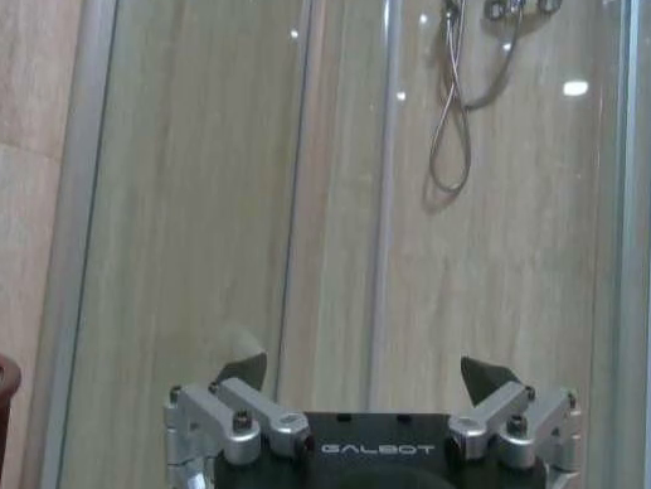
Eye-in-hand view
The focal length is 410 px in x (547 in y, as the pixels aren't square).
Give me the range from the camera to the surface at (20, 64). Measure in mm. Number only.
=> 584
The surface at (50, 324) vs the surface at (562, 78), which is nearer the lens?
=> surface at (50, 324)
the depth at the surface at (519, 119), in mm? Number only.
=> 1061
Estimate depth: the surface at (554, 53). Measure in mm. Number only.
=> 1032
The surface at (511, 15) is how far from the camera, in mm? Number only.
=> 1063
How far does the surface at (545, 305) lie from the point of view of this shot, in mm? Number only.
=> 1007
